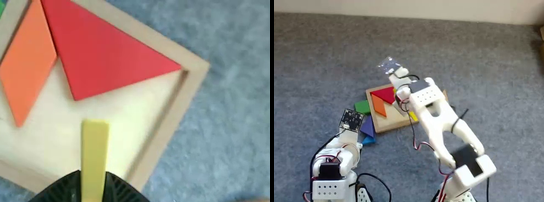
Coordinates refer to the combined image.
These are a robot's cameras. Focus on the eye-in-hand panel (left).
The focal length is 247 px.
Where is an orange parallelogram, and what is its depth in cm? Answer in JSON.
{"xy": [27, 69], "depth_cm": 14.5}
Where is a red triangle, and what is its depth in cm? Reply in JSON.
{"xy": [102, 55], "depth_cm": 14.7}
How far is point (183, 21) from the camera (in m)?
0.157
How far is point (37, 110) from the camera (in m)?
0.155
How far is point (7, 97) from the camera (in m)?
0.146
